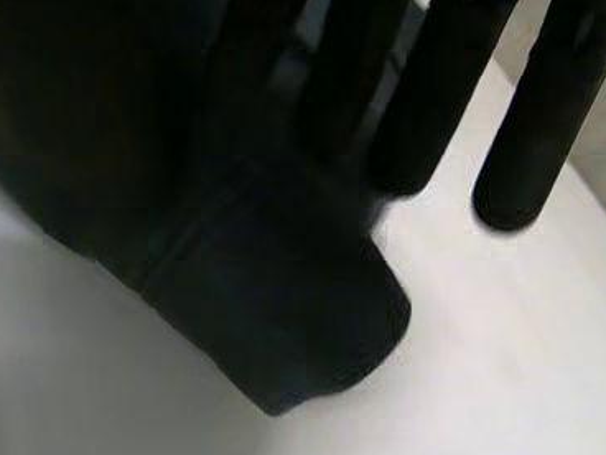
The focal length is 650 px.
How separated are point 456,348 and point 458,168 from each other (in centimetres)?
16.2

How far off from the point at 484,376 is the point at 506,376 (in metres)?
0.01

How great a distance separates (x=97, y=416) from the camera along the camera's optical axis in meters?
0.14

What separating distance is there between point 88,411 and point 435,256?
186 mm

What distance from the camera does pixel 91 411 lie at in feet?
0.45

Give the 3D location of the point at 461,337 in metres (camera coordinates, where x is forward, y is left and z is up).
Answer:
(0.255, -0.062, -0.043)

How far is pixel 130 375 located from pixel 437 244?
18.3 centimetres

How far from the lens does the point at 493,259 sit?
1.065 ft

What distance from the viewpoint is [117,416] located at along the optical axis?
139mm

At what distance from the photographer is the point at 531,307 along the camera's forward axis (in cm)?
31.5

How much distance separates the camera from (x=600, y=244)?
0.48m

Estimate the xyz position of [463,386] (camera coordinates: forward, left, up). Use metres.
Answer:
(0.232, -0.057, -0.057)

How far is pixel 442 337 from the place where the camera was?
24.5 cm

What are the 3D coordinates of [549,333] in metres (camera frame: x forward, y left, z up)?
(0.308, -0.117, -0.051)

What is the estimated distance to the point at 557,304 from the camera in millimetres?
342

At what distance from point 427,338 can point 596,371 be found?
0.13 m

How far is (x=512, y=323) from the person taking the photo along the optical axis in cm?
29.0
